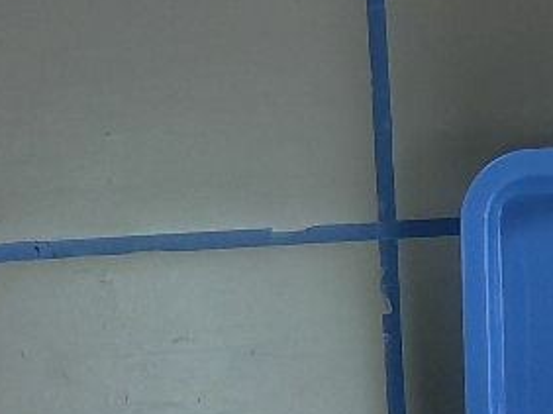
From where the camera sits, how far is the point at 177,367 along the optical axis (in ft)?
1.685

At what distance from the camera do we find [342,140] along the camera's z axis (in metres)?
0.500

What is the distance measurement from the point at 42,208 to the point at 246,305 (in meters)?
0.126

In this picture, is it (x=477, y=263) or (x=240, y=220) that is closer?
(x=477, y=263)

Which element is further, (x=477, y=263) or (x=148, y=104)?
(x=148, y=104)

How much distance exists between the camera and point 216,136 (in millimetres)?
505

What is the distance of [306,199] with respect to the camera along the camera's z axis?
0.503 metres

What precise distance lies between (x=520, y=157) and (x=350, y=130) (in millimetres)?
93

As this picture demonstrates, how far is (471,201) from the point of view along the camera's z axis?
468 millimetres

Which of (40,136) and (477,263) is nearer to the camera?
(477,263)

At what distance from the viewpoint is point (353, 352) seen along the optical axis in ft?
1.660

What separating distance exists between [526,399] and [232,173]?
0.675ft

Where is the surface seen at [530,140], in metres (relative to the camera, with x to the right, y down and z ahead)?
(0.139, -0.036, 0.493)

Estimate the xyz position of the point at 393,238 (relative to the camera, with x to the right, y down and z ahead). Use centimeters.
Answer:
(6.5, 1.7, 50.1)

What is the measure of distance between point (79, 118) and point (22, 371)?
14.7 cm

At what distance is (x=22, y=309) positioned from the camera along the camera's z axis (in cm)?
51.8

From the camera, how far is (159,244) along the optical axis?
1.675 feet

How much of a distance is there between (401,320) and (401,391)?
0.040 m

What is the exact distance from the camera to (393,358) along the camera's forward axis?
50.5cm

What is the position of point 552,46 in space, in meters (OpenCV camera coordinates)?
(0.149, -0.087, 0.490)

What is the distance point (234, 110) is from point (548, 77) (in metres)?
0.172
